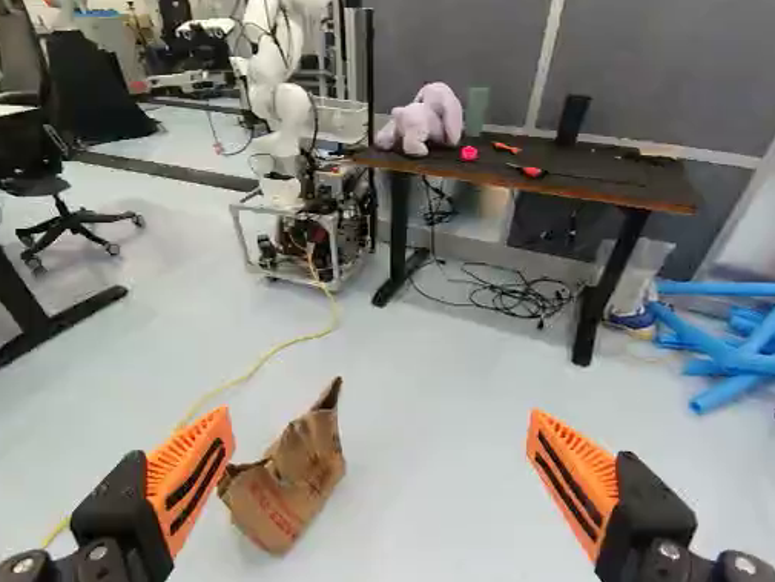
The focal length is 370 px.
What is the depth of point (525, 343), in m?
1.51
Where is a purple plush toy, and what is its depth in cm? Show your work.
Position in the image: (433, 119)
Endpoints: (376, 135), (461, 109)
Apparent span = √((461 − 376)² + (135 − 109)²) = 89 px
Real span ≈ 31.2 cm
Depth = focal length × real span ÷ apparent span = 370 × 31.2 ÷ 89 = 129.7 cm
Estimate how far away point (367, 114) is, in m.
1.58
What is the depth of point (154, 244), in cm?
220.6
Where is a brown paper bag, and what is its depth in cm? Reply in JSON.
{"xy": [277, 495], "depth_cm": 86.0}
